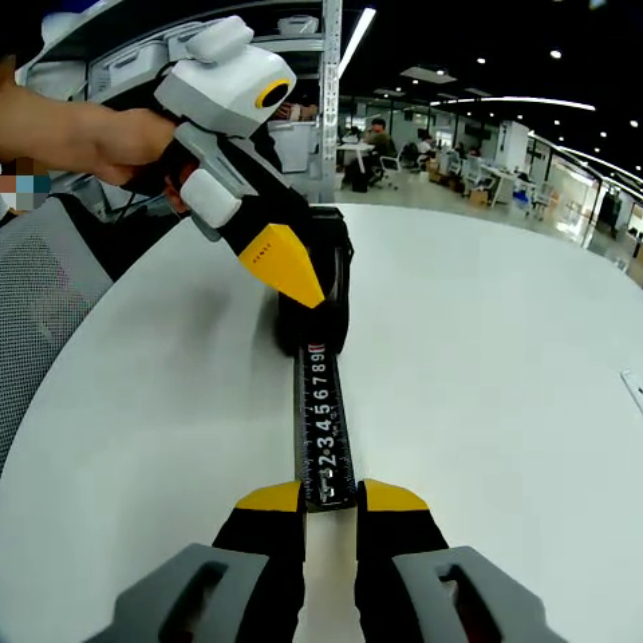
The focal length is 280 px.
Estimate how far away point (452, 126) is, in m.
4.390
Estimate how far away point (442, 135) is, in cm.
453.8
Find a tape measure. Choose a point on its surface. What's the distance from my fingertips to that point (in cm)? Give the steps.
Where the fingertips would meet: pixel (341, 470), depth ≈ 12.5 cm
Tape measure: pixel (324, 465), depth ≈ 11.6 cm
Forward = object depth − fingertip depth = 11.6 − 12.5 = -0.9 cm
Right of the fingertips ≈ -0.8 cm
Down from the fingertips ≈ -0.7 cm
Straight-line distance = √(forward² + right² + down²) = √((-0.9)² + (-0.8)² + (-0.7)²) = 1.4 cm
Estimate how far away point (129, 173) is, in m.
0.124
